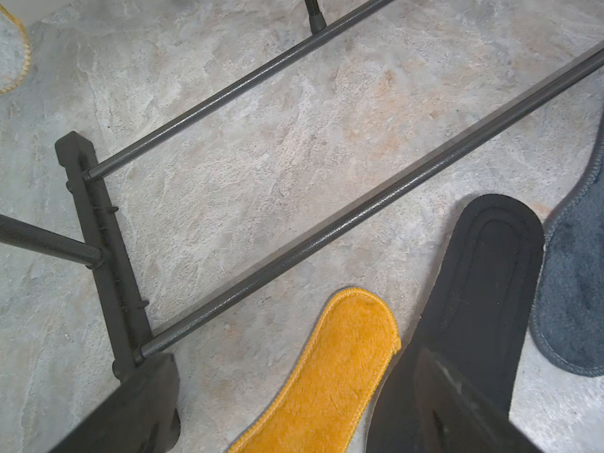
whats the distance gripper tips -> the insole at (474, 318)
(in inches) Answer: 7.6
